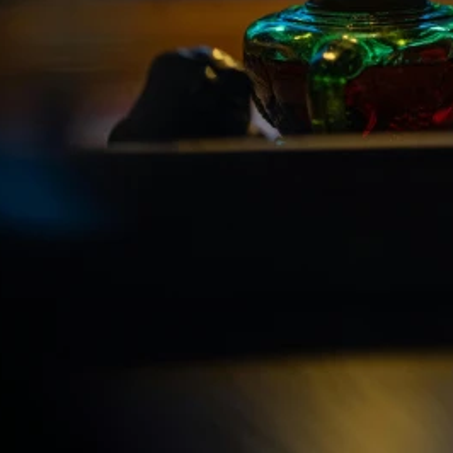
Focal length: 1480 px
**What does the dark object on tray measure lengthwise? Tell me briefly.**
The estimate for the length of the dark object on tray is 6.0 cm.

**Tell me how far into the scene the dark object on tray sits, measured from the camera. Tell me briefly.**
The camera sees the dark object on tray at a depth of 58.9 cm.

